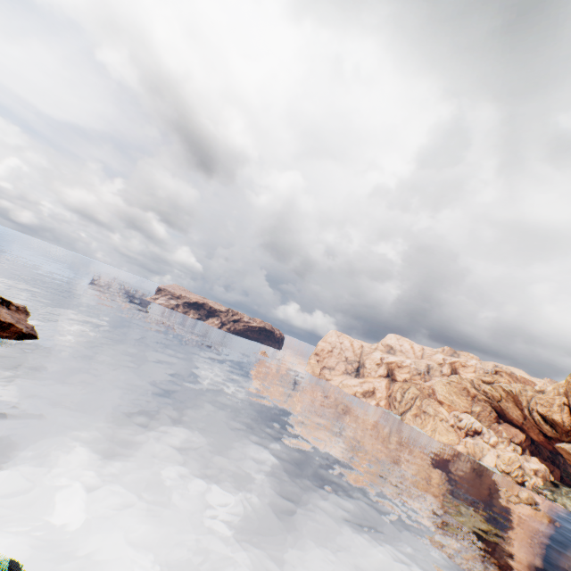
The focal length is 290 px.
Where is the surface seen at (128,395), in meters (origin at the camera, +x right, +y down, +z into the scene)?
(-27.25, 19.07, 49.41)

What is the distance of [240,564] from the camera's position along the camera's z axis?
86.3 feet

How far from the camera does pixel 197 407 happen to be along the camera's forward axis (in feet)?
184

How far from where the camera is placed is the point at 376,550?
35.5 m

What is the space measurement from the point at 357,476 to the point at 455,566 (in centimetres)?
1793

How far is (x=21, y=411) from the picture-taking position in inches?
1368

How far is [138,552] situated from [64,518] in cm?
688

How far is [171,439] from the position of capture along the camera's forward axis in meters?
41.7

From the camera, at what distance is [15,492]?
964 inches

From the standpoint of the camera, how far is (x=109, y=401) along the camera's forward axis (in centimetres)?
4522

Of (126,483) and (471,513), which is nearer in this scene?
(126,483)

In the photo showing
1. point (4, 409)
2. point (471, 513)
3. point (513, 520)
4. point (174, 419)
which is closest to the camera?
point (4, 409)

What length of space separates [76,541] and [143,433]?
59.6 feet

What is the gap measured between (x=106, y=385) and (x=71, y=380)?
5.23 metres

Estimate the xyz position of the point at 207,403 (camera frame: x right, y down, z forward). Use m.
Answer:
(-16.31, 24.70, 59.66)

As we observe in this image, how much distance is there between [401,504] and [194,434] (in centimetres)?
3779

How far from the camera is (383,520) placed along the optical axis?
42750 mm

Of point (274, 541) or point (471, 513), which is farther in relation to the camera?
point (471, 513)

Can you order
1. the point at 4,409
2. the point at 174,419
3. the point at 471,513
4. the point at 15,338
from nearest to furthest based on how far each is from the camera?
the point at 4,409 → the point at 174,419 → the point at 15,338 → the point at 471,513

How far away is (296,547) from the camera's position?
3092 centimetres

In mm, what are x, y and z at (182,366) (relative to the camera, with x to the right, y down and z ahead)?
(-28176, 22077, 78062)

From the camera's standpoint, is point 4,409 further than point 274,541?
Yes

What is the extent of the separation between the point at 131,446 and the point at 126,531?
509 inches
